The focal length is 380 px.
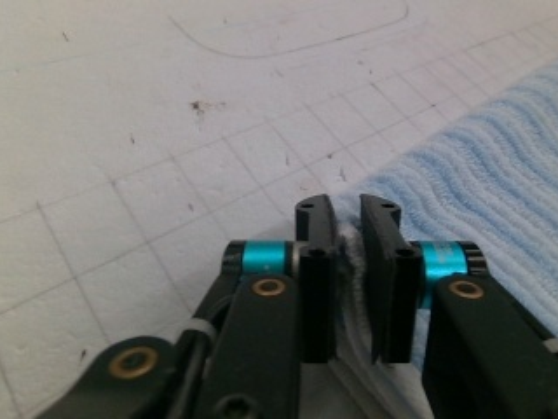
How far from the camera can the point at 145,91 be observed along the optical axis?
142 millimetres

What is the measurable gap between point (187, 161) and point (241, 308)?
0.077 meters

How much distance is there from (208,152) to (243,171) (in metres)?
0.014

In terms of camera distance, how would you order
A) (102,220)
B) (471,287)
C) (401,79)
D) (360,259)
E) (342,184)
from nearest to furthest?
(471,287), (360,259), (102,220), (342,184), (401,79)

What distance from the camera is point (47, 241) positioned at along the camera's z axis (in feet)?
0.346

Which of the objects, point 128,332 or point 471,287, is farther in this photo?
point 128,332

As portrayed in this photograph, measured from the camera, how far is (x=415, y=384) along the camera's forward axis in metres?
0.082

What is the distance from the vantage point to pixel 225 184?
12.7 centimetres

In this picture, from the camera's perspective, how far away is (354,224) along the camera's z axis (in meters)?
0.101

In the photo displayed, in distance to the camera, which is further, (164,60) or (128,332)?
(164,60)

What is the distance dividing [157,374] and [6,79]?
0.417 feet

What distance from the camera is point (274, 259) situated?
0.266 ft

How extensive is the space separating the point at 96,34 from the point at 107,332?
118 mm

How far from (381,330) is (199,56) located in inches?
5.14

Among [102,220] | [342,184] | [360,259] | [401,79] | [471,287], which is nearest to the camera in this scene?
[471,287]

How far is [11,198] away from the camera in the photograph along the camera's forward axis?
11.0cm

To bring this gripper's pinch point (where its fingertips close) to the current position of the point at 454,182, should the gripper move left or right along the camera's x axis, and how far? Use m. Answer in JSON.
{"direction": "right", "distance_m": 0.046}

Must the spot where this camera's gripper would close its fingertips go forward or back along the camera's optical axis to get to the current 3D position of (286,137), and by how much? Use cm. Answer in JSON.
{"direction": "forward", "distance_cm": 3.1}

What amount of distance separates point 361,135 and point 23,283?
0.122m

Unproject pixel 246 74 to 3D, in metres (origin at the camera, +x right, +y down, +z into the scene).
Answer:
(-0.013, -0.056, 0.159)

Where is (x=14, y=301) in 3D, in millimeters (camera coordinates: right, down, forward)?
(-64, 22, 96)

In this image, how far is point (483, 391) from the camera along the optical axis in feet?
0.161

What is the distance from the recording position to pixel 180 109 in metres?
0.140

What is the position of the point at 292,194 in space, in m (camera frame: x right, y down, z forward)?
(0.005, -0.005, 0.129)

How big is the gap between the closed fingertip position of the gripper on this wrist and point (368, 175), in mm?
35

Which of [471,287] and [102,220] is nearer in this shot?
[471,287]

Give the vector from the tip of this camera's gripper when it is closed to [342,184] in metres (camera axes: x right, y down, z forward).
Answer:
(0.005, -0.017, 0.023)
